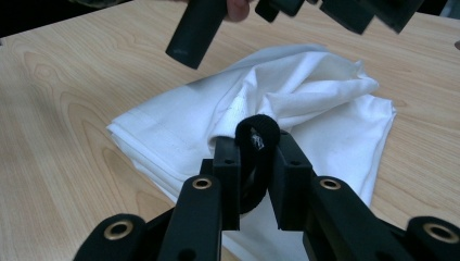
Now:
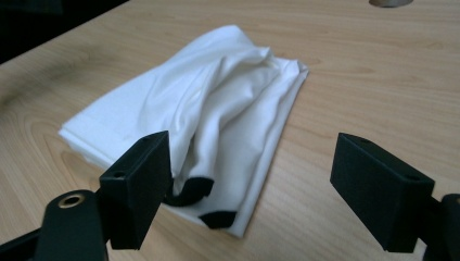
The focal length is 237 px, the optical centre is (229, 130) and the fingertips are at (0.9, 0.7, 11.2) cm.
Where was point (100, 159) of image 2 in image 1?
[158, 167]
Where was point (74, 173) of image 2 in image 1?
[116, 178]
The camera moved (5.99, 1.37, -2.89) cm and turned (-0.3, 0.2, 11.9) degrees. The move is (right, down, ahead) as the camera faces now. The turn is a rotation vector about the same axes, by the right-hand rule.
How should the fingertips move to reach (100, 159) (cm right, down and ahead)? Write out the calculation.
In image 1: (158, 167)
Lens distortion: small
With the camera's turn undone = (158, 167) rotated by (0.3, -0.2, -11.9) degrees = (166, 180)
Shift in x = 166 - 100 = 66 px
Pixels from centre = 166 - 229 = -63 px
Depth = (focal length * move right - pixels from centre * move ahead) / shift = (237 * 5.99 - (-63) * (-2.89)) / 66 = (1419.63 - 182.07) / 66 = 1237.56 / 66 = 18.8 cm
Right of the camera: about -10.4 cm
Down from the camera: about 2.3 cm
Offset = (right, down, depth) - fingertips = (-10.4, 2.3, 18.8) - (0.9, 0.7, 11.2) = (-11.3, 1.6, 7.6) cm
Between the fingers? no
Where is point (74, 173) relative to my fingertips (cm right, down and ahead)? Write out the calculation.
In image 1: (116, 178)
Lens distortion: small
With the camera's turn undone = (116, 178) rotated by (0.3, -0.2, -11.9) degrees = (127, 199)
Shift in x = 127 - 74 = 53 px
Pixels from centre = 127 - 229 = -102 px
Depth = (focal length * move right - pixels from centre * move ahead) / shift = (237 * 5.99 - (-102) * (-2.89)) / 53 = (1419.63 - 294.78) / 53 = 1124.85 / 53 = 21.2 cm
Right of the camera: about -14.1 cm
Down from the camera: about 3.9 cm
Offset = (right, down, depth) - fingertips = (-14.1, 3.9, 21.2) - (0.9, 0.7, 11.2) = (-15.0, 3.2, 10.0) cm
Between the fingers? no
